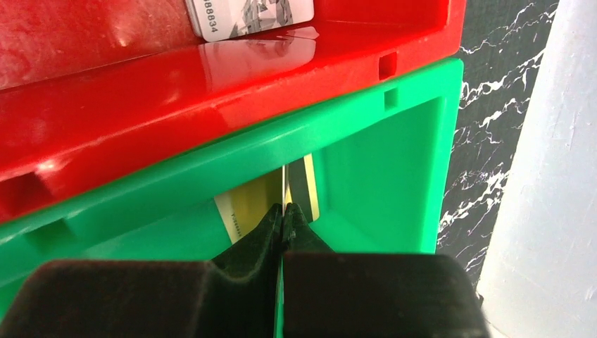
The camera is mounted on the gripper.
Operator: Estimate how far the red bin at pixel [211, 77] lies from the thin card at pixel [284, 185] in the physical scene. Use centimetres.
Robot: 8.6 cm
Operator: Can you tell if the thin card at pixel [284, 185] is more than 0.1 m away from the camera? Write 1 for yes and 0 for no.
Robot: 1
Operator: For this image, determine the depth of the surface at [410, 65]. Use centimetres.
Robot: 9.2 cm
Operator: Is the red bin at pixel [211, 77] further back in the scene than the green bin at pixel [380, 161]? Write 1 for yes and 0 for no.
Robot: 0
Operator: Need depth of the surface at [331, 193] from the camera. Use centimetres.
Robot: 19.9 cm
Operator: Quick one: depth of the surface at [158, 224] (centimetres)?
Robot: 15.1 cm
